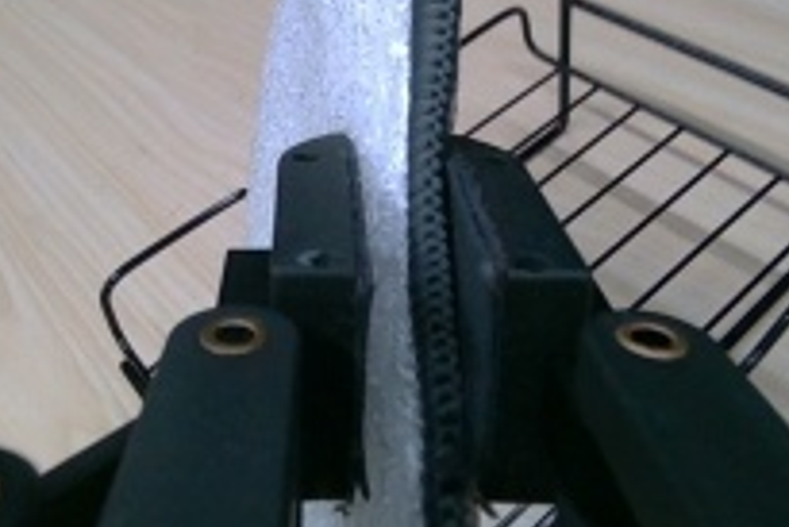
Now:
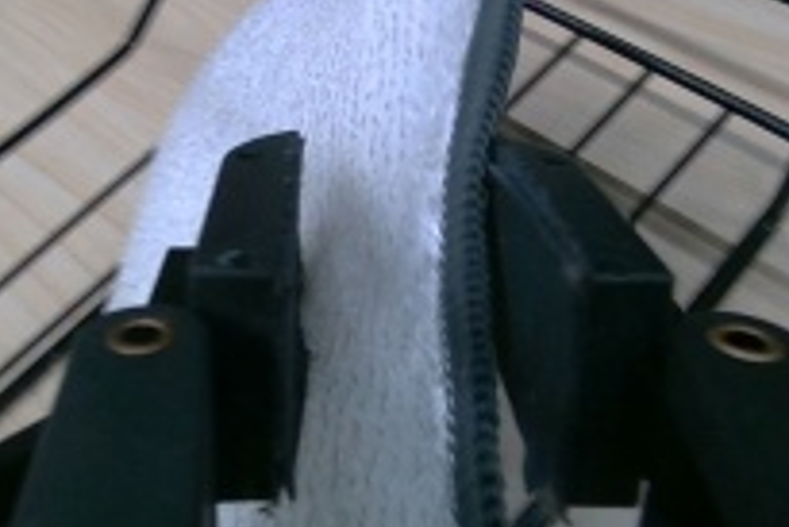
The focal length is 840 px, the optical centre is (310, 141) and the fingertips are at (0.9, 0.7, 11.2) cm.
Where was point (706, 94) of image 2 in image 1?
[763, 166]
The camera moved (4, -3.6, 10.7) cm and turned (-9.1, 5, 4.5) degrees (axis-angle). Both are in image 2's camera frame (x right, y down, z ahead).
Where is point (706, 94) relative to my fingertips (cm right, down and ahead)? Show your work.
In image 1: (763, 166)
Lens distortion: small
Without the rotation = (763, 166) rotated by (9.1, -5, -4.5) degrees = (672, 2)
Parallax in y = 2 - 94 = -92 px
Pixels from centre = 2 - 141 = -139 px
Depth = (focal length * move down - pixels from centre * move ahead) / parallax = (840 * (-3.6) - (-139) * 10.7) / (-92) = (-3024 - (-1487.3)) / (-92) = -1536.7 / (-92) = 16.7 cm
Right of the camera = (x - centre x) * depth / focal length = (706 - 310) * 16.7 / 840 = 7.9 cm
Down from the camera = (y - centre y) * depth / focal length = (94 - 141) * 16.7 / 840 = -0.9 cm
Offset = (right, down, depth) - fingertips = (7.9, -0.9, 16.7) - (0.9, 0.7, 11.2) = (7.0, -1.6, 5.5) cm
Between the fingers? no
